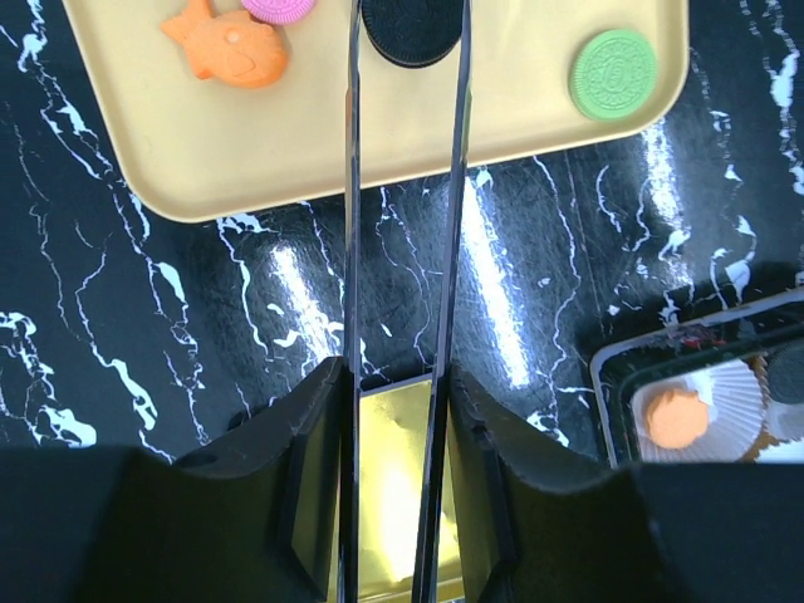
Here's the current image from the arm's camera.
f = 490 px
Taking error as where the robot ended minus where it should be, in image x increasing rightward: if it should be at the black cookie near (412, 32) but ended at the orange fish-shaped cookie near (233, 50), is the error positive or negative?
Negative
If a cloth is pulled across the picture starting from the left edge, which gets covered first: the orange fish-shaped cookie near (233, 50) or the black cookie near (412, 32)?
The orange fish-shaped cookie
